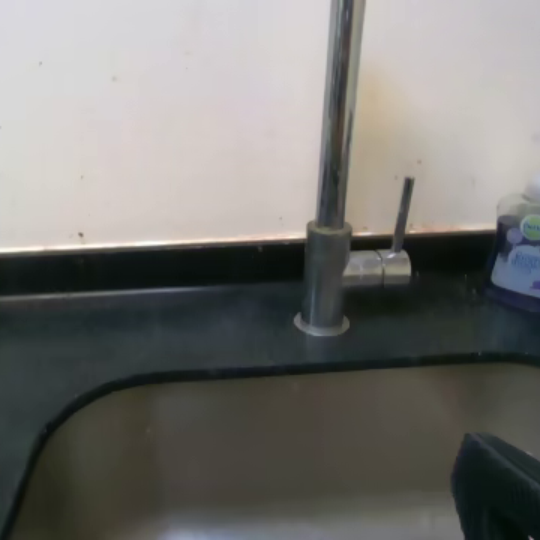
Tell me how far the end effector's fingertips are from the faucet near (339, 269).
approximately 36.8 centimeters
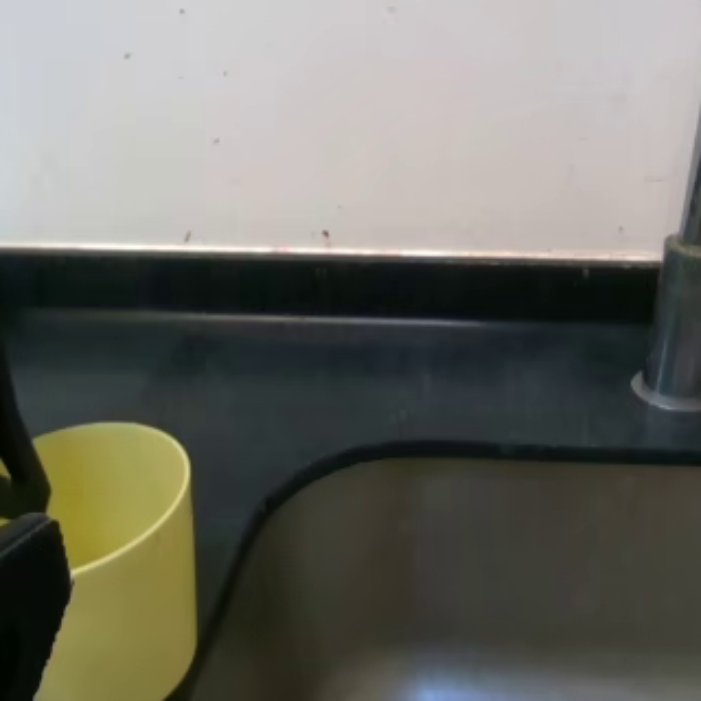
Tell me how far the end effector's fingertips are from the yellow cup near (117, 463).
approximately 21.6 centimeters
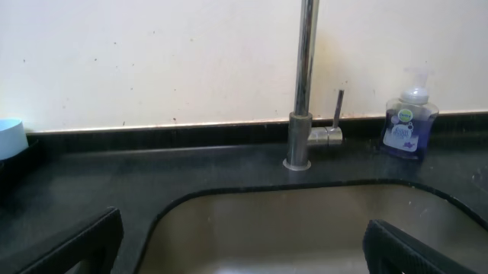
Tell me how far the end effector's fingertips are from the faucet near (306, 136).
approximately 36.8 centimeters
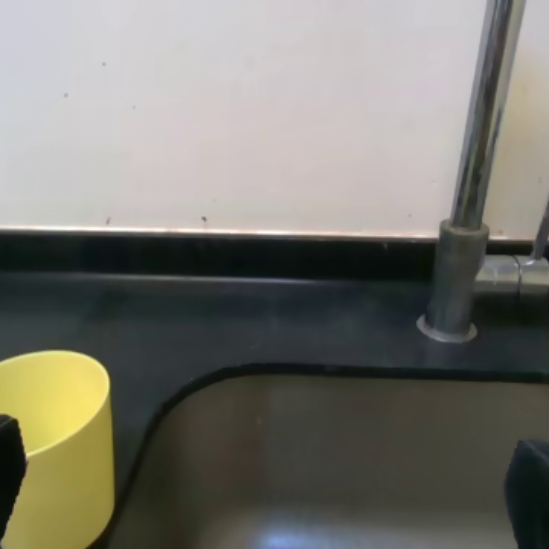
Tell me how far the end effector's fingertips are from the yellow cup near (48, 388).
approximately 22.5 centimeters
